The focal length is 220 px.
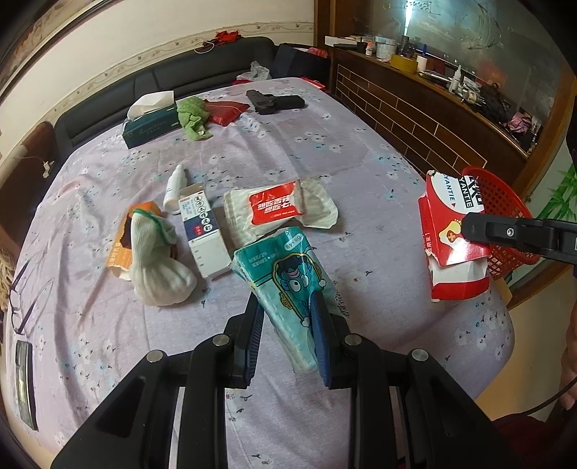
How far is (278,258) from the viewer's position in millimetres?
116

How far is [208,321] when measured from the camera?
19.3 cm

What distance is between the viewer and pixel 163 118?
37.9 centimetres

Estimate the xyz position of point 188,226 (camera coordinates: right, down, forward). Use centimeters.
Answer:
(-10.4, -1.5, 21.5)

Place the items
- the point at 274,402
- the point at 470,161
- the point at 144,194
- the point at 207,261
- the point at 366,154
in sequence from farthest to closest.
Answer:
the point at 470,161 → the point at 366,154 → the point at 144,194 → the point at 207,261 → the point at 274,402

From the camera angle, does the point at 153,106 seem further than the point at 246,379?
Yes

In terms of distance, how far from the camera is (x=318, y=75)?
107.6cm

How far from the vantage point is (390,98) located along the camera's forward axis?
0.662m

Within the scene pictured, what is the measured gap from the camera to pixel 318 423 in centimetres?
13.8

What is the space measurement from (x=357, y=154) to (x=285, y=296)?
30.8 cm

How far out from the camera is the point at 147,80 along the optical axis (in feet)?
3.034

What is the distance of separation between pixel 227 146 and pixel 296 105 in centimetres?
21.4

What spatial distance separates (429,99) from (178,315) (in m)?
0.831

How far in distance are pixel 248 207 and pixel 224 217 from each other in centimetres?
3.6

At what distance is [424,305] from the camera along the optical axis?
0.637ft

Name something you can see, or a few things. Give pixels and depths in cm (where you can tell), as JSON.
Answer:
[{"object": "orange box", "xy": [123, 245], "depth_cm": 17.4}, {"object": "green tissue box", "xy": [152, 123], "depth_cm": 37.2}, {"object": "white medicine box", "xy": [204, 238], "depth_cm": 20.6}, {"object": "red mesh basket", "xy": [503, 195]}, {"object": "teal tissue pack", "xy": [285, 274], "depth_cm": 11.3}, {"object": "lilac flowered cloth", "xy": [325, 152], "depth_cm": 34.0}]

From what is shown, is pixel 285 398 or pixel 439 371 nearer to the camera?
pixel 439 371

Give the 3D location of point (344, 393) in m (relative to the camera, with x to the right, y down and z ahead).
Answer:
(0.049, 0.133, 0.154)
